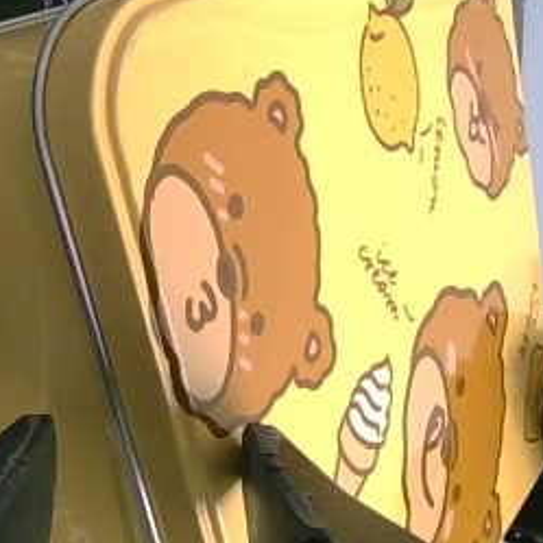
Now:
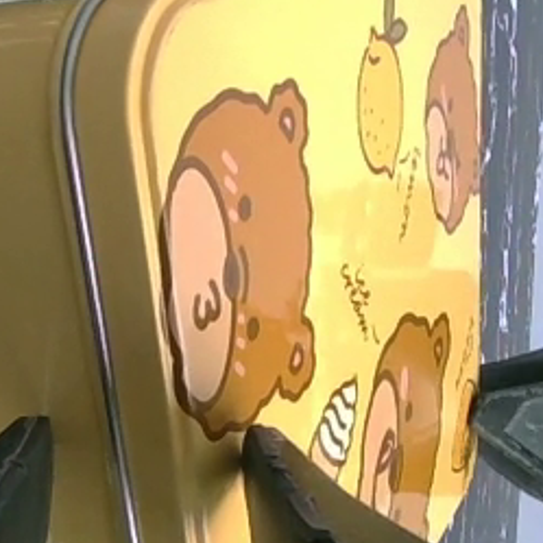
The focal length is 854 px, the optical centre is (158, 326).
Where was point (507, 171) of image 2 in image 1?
hidden
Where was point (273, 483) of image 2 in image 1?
on the gripper
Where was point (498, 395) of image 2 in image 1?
moved
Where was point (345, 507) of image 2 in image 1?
on the gripper
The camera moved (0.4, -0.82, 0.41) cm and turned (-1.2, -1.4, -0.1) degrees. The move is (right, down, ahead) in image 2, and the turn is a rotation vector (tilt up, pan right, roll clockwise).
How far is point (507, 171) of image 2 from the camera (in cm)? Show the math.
Same point in image 1: hidden, so can't triangulate
Estimated depth ≈ 55.5 cm
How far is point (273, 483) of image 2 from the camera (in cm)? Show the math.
Same point in image 1: it moves with the camera, so can't triangulate
Estimated depth ≈ 11.3 cm
